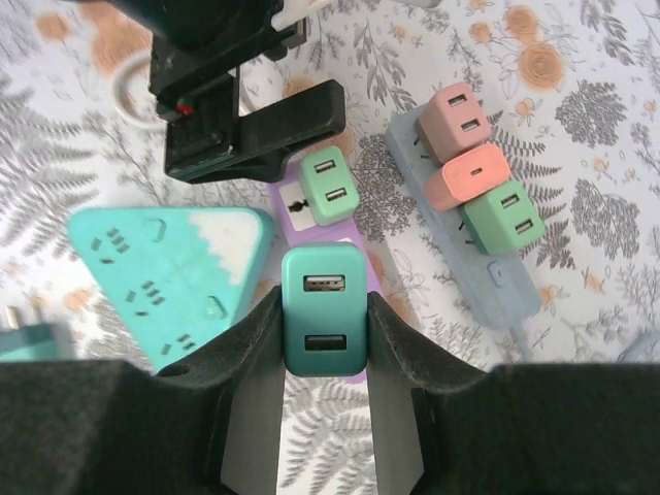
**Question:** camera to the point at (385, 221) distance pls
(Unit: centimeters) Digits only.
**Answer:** 31.8

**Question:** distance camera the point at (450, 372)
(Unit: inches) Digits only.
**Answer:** 2.9

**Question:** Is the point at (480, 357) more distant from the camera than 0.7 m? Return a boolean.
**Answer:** False

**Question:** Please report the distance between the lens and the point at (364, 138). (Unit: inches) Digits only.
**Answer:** 12.7

